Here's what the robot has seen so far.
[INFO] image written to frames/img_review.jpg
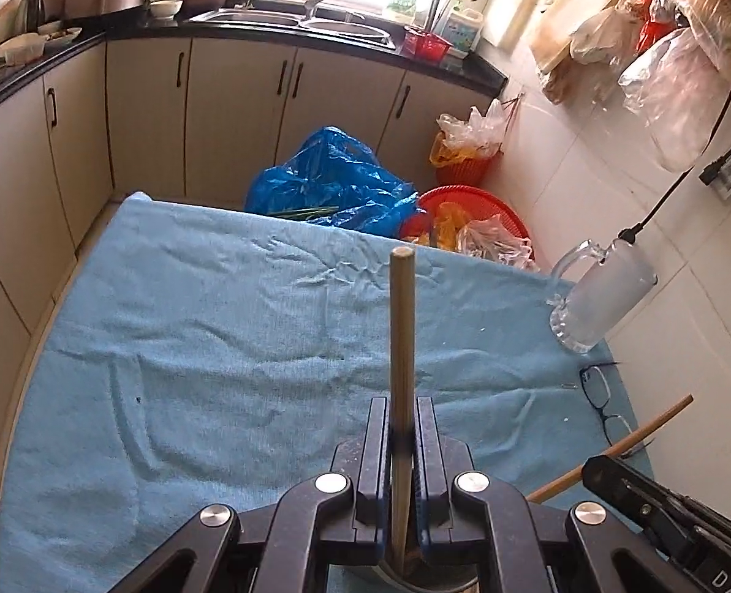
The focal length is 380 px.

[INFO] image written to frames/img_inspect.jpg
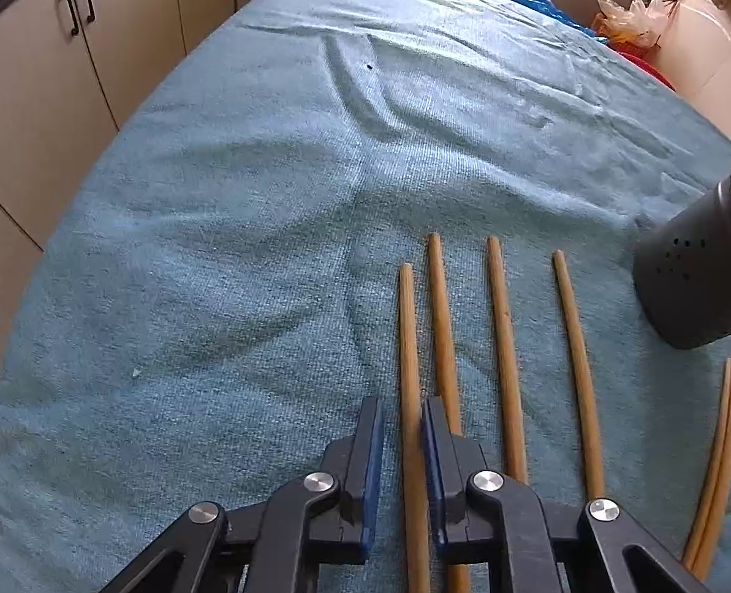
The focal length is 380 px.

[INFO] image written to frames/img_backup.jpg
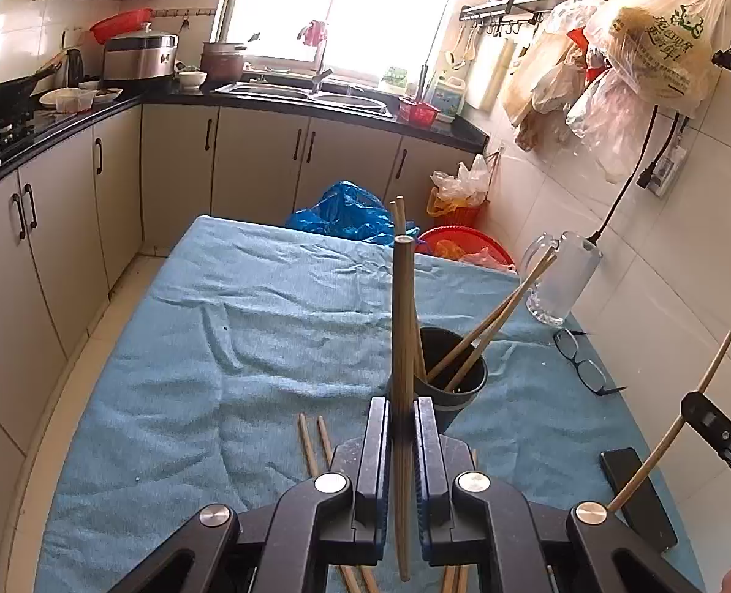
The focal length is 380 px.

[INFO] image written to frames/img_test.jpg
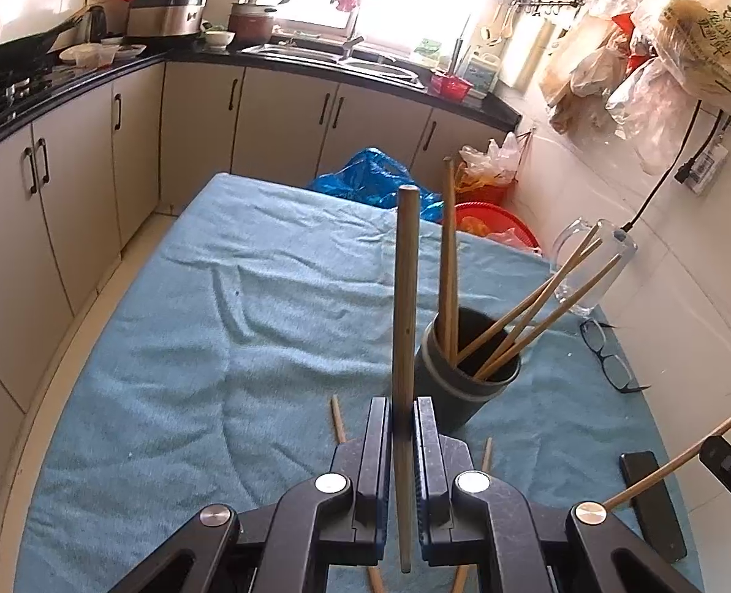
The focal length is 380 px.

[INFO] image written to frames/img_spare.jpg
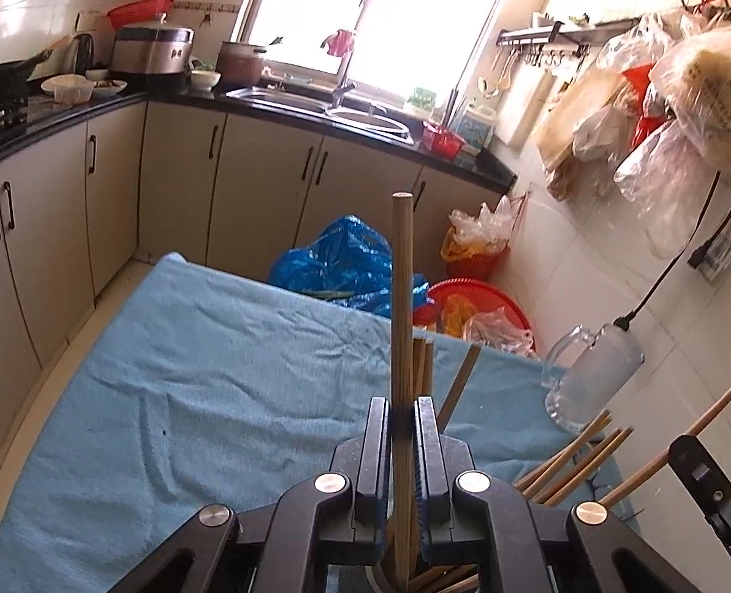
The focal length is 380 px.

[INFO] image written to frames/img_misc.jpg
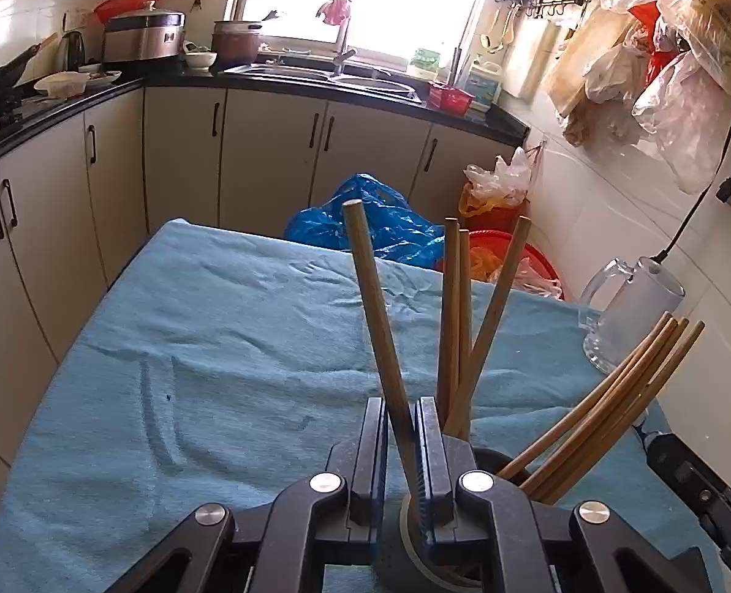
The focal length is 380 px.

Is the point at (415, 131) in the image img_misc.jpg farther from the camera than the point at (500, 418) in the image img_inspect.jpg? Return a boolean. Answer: true
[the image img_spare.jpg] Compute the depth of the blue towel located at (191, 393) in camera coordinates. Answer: ~345 mm
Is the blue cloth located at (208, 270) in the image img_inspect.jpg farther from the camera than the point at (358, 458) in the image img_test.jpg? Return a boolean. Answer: true
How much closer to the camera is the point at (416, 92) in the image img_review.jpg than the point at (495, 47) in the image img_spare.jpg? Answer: 272 mm
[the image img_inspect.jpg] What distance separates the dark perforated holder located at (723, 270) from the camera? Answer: ~112 mm
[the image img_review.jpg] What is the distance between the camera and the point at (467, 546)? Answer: ~61 mm
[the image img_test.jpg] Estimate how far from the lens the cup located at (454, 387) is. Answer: ~273 mm
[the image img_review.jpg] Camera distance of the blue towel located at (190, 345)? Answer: ~321 mm
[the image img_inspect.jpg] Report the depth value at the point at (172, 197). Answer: ~149 mm
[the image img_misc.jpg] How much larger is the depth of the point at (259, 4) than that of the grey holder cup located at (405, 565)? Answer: ~1221 mm
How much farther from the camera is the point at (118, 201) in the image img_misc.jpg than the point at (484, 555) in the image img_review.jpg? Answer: 1111 mm
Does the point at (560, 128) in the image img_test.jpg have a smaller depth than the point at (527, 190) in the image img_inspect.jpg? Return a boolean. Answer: false
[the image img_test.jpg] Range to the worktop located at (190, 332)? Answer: ~342 mm
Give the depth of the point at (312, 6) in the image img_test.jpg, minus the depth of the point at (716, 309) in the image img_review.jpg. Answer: 1113 mm
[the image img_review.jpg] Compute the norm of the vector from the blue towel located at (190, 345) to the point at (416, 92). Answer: ~1160 mm
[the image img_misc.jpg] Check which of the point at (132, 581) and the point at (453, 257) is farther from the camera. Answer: the point at (453, 257)
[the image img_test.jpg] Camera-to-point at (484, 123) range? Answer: ~1325 mm
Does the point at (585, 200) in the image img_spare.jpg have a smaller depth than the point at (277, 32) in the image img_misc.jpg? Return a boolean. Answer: true
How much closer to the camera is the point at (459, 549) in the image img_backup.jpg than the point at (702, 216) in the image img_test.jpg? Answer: 419 mm
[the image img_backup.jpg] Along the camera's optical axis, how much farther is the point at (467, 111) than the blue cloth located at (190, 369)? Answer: ~1278 mm
